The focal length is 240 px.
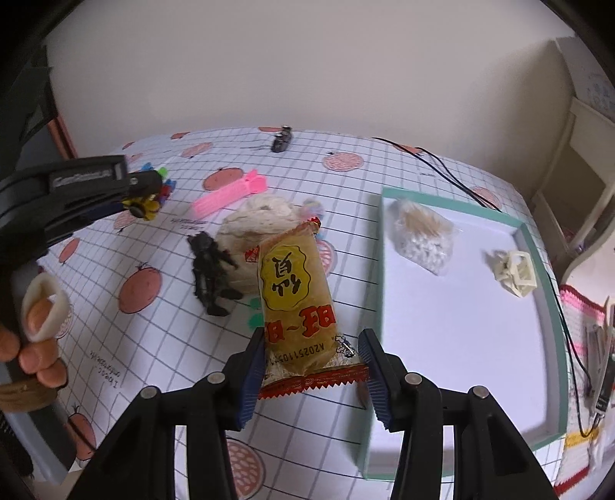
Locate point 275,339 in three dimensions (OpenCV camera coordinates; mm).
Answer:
(-17, 32, 107)

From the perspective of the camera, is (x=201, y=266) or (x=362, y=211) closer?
(x=201, y=266)

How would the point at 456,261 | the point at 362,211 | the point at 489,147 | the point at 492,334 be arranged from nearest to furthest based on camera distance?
the point at 492,334, the point at 456,261, the point at 362,211, the point at 489,147

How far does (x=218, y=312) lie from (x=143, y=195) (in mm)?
121

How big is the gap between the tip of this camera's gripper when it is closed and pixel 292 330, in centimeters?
2.7

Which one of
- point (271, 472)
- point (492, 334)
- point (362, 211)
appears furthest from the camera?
point (362, 211)

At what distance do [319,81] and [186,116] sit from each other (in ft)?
1.31

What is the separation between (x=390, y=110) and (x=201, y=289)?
0.47 meters

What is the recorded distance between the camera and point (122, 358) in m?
0.18

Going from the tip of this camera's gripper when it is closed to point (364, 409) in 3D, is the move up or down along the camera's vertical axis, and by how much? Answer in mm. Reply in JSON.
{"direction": "down", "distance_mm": 72}

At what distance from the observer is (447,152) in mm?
409

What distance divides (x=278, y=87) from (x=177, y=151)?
276 mm

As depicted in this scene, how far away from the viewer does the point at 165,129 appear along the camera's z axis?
543mm

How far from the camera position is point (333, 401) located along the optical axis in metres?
0.17

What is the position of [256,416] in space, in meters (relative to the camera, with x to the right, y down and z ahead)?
(-0.044, 0.115, 0.159)

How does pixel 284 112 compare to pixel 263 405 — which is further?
pixel 284 112

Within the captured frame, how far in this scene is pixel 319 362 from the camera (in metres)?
0.10

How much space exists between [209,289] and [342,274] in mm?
130

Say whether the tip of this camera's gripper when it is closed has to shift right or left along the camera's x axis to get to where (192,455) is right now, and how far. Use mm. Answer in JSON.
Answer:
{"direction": "left", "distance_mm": 32}

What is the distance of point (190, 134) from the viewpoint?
49.3cm

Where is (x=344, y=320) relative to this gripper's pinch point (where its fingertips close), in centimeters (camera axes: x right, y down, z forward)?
(2.8, 0.8, 7.7)

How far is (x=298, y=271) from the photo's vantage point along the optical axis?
4.76 inches

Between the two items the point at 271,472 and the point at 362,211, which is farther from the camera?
the point at 362,211

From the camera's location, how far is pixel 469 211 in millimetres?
259

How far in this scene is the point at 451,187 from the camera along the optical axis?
0.33 m

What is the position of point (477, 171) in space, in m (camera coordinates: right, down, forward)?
(0.338, -0.205, 0.365)

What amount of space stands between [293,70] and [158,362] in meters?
0.56
